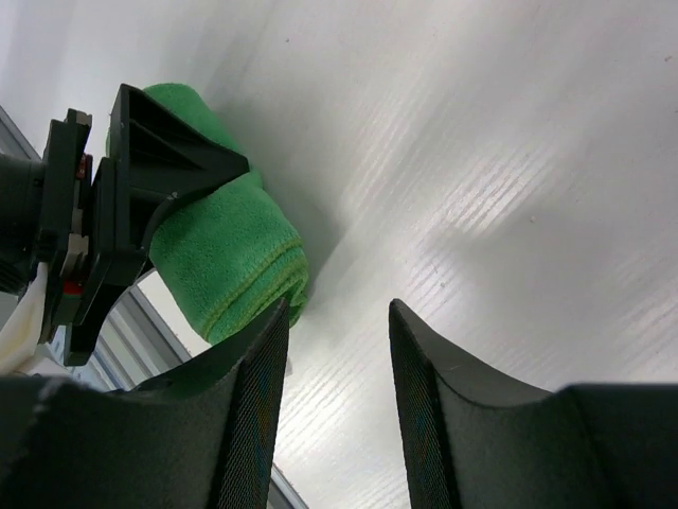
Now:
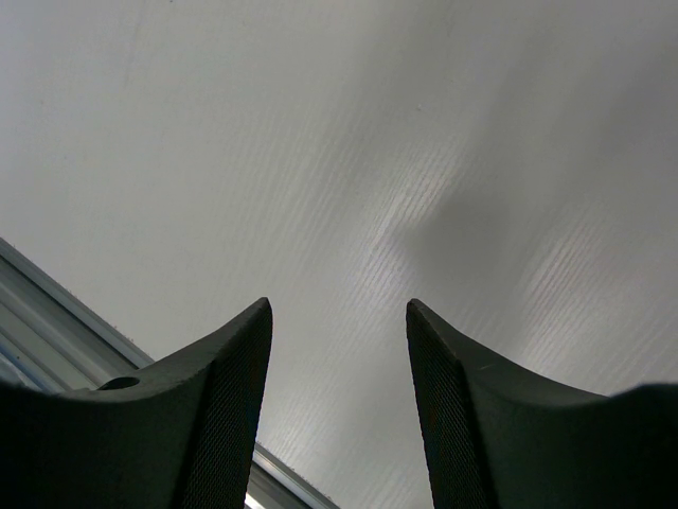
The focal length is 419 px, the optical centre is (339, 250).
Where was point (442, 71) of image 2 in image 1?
[566, 190]
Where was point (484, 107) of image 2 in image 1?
[605, 242]
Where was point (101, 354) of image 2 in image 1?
[156, 350]
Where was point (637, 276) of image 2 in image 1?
out of view
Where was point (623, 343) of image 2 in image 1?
out of view
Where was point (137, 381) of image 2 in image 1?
on the gripper
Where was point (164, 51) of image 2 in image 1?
[271, 90]
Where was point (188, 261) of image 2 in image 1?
hidden
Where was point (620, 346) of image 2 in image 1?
out of view
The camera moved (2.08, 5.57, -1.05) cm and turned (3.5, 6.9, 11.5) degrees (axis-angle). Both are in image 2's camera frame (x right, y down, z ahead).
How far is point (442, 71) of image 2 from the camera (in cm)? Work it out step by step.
Same point in image 1: (566, 190)
Lens distortion: small
Without the rotation = (566, 190) rotated by (-3.5, -6.9, -11.5) degrees = (490, 182)
Shift in y = 182 - 71 = 111 px
Pixels from centre = 182 - 250 = -68 px
Depth = (focal length * move down - pixels from centre * move ahead) / shift = (419 * 5.57 - (-68) * (-1.05)) / 111 = (2333.83 - 71.4) / 111 = 2262.43 / 111 = 20.4 cm
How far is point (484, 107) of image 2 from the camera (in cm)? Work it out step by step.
Same point in image 1: (605, 242)
Lens distortion: small
Without the rotation = (605, 242) rotated by (-3.5, -6.9, -11.5) degrees = (535, 223)
Shift in y = 223 - 107 = 116 px
Pixels from centre = 223 - 250 = -27 px
Depth = (focal length * move down - pixels from centre * move ahead) / shift = (419 * 5.57 - (-27) * (-1.05)) / 116 = (2333.83 - 28.35) / 116 = 2305.48 / 116 = 19.9 cm
